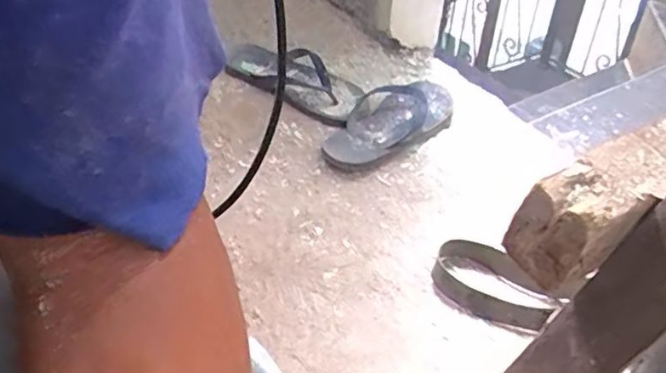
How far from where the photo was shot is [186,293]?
24.8cm

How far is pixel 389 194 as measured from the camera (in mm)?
866

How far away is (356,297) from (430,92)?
0.47 metres

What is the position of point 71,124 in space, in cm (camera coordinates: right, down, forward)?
(-9.0, -2.1, 21.4)

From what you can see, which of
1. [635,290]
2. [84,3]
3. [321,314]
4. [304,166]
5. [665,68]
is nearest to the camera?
[84,3]

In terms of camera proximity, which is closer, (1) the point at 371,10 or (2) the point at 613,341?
(2) the point at 613,341

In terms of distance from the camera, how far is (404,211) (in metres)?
0.84

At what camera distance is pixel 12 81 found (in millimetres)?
201

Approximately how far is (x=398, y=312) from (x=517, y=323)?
0.13 m

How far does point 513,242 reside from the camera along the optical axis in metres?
0.33

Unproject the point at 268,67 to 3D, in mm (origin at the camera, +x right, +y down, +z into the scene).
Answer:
(-113, -209, 1083)

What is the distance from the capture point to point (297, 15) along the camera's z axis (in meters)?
1.28

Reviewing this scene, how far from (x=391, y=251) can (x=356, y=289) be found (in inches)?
3.05

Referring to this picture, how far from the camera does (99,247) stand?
24.5 centimetres

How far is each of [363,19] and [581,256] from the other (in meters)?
0.98

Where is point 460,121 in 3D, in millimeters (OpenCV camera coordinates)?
(247, -125, 1196)

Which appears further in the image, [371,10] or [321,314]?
[371,10]

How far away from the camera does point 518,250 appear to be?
0.33m

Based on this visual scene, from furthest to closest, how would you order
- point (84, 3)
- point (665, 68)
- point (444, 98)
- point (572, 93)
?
1. point (572, 93)
2. point (665, 68)
3. point (444, 98)
4. point (84, 3)

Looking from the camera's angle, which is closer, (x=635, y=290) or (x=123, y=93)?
(x=123, y=93)

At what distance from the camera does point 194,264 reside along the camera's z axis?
257mm

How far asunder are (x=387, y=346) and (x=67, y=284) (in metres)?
0.47

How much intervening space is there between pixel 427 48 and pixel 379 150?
14.20 inches
